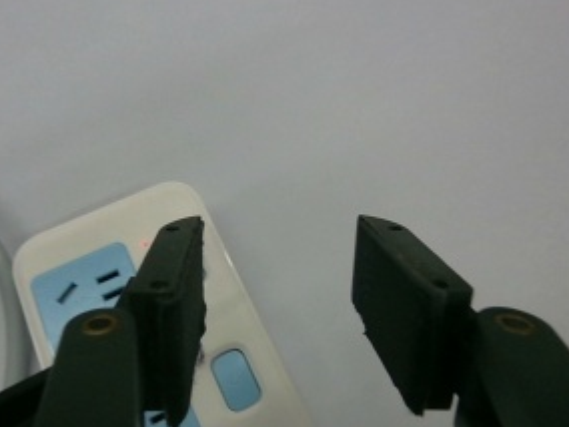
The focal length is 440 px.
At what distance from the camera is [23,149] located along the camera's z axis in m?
0.188

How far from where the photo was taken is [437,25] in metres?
0.241

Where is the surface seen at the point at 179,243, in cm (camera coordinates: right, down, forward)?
(-2.2, 0.6, 9.0)

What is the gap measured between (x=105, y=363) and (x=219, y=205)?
132 millimetres

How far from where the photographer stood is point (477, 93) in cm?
22.6

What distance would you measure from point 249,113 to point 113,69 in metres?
0.072

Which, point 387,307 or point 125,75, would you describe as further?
point 125,75

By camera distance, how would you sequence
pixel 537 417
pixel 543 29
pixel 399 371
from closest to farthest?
pixel 537 417
pixel 399 371
pixel 543 29

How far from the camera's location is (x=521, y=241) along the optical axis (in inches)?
7.80

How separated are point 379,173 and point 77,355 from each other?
165 millimetres

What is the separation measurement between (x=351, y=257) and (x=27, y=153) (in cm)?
15.2

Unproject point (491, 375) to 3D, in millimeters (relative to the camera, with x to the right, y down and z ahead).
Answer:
(29, 23, 64)

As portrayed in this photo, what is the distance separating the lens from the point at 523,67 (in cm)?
23.6

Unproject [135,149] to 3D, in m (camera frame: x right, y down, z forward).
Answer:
(-0.068, -0.029, 0.194)

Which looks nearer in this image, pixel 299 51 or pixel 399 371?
pixel 399 371

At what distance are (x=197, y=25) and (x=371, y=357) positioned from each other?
18.1cm

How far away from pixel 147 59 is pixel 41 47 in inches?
2.14

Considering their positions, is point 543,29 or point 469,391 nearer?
point 469,391

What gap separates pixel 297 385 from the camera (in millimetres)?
165

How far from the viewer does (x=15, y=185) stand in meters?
0.181

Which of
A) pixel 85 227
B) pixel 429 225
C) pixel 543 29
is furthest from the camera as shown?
pixel 543 29

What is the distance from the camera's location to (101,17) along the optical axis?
0.719ft

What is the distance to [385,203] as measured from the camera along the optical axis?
0.198 metres
